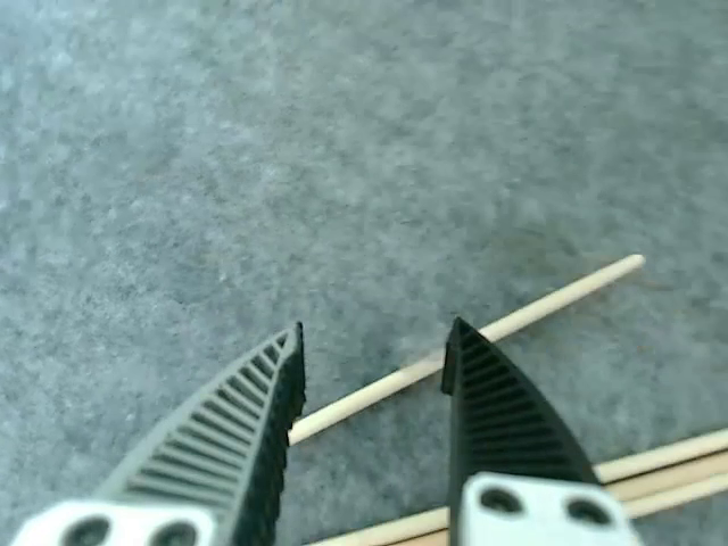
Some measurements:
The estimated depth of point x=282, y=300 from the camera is 0.167 m.
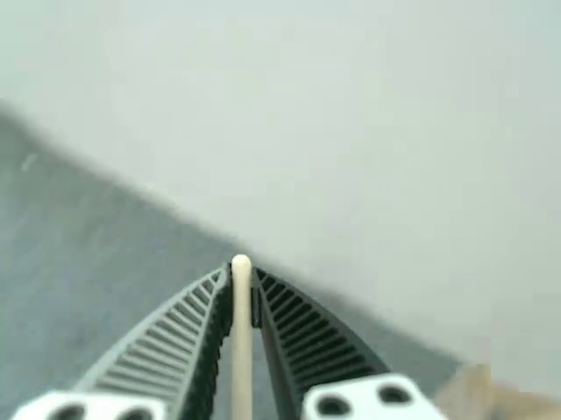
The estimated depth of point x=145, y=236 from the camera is 0.394 m.
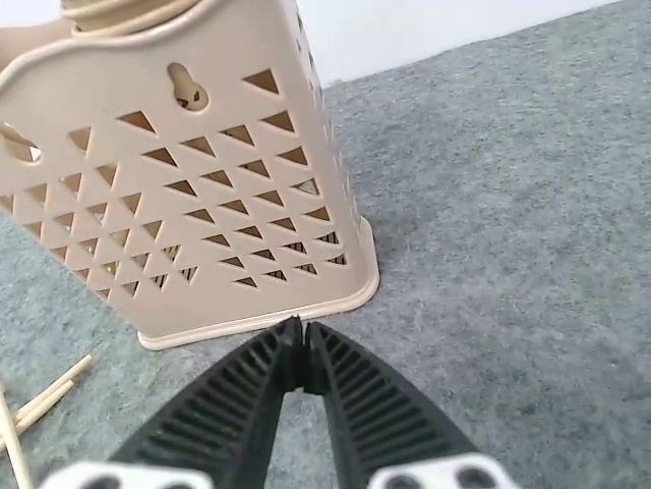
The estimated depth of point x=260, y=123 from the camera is 0.163 m.
